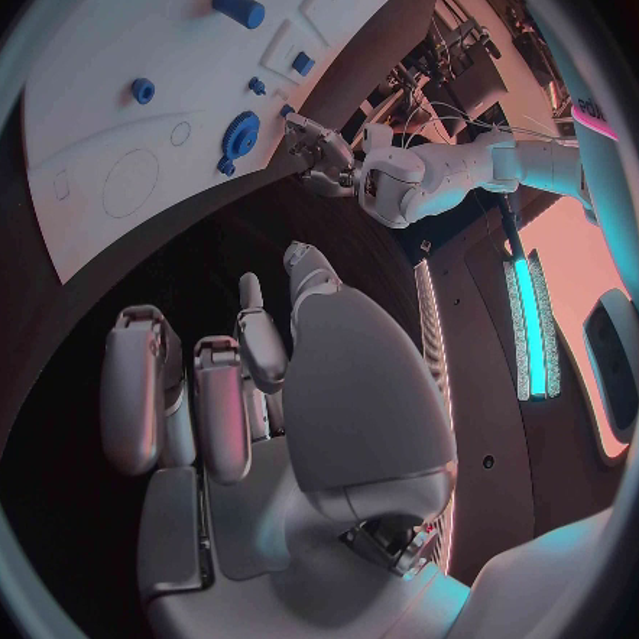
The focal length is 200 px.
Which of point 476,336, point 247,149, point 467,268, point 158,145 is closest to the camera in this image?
point 158,145

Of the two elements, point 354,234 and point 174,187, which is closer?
point 174,187

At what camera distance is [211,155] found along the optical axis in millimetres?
195

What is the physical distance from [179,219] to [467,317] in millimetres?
2196

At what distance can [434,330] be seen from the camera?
1.84 m

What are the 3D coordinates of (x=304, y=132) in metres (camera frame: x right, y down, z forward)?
(-0.020, -0.245, 0.263)

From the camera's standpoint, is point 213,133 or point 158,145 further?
point 213,133

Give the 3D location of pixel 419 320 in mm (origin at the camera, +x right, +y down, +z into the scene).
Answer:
(1139, 6, 2060)

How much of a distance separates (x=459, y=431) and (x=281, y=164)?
1.70 m

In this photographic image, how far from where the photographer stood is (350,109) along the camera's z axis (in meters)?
0.50

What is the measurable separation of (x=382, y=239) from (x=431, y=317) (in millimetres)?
881

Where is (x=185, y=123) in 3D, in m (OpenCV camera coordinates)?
(-0.126, -0.154, 0.124)

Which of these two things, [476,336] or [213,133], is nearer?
[213,133]

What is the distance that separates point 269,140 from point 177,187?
0.638 feet

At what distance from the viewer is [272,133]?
0.929 ft

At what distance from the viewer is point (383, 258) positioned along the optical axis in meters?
1.91

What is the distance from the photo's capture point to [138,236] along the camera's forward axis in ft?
0.57

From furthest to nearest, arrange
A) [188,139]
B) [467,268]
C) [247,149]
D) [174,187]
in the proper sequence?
[467,268] > [247,149] > [174,187] > [188,139]

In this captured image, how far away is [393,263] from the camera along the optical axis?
2065mm

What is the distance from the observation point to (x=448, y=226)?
2268mm

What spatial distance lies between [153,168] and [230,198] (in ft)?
0.80

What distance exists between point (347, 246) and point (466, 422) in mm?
1429

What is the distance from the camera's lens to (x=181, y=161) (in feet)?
0.51
